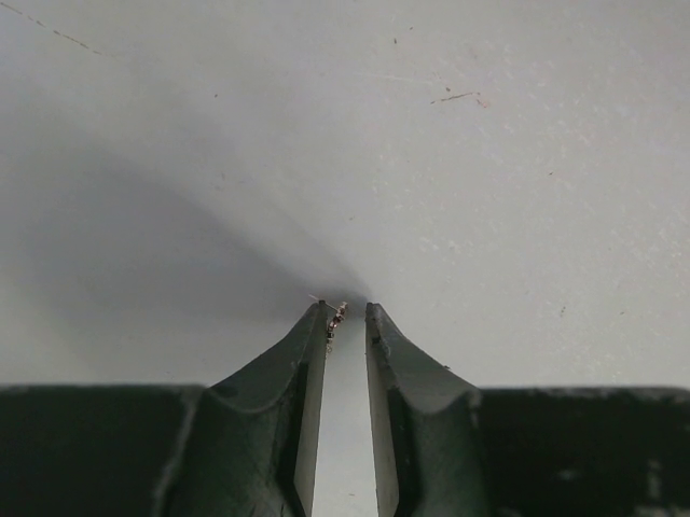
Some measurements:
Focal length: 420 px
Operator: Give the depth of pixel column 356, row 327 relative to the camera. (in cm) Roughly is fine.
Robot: 16 cm.
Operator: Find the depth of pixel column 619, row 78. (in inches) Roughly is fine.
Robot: 5 in.
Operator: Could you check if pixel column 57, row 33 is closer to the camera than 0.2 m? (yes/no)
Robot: Yes.
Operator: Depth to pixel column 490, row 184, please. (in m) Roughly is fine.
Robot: 0.14 m.
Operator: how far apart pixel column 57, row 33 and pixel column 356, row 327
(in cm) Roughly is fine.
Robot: 13 cm.
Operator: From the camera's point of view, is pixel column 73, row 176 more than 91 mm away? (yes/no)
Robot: Yes.
